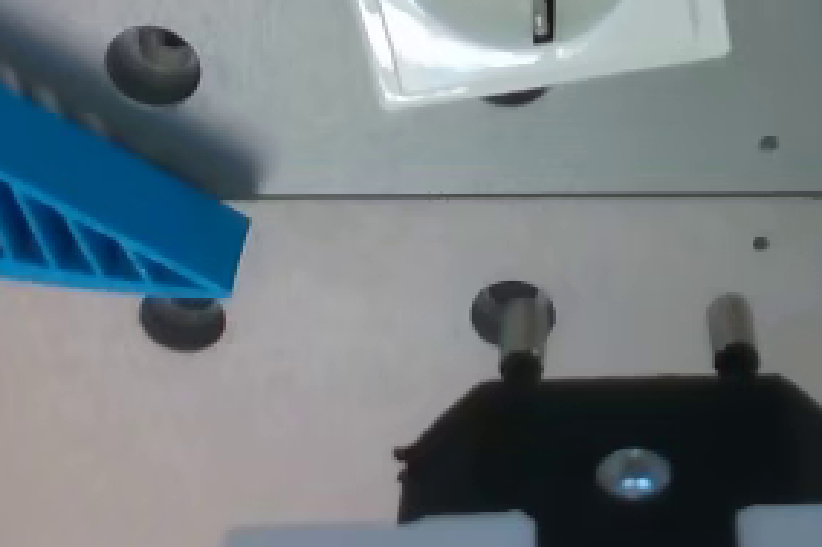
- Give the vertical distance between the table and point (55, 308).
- 0 millimeters.
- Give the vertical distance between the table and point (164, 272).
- 30 millimeters.
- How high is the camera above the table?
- 310 millimeters.
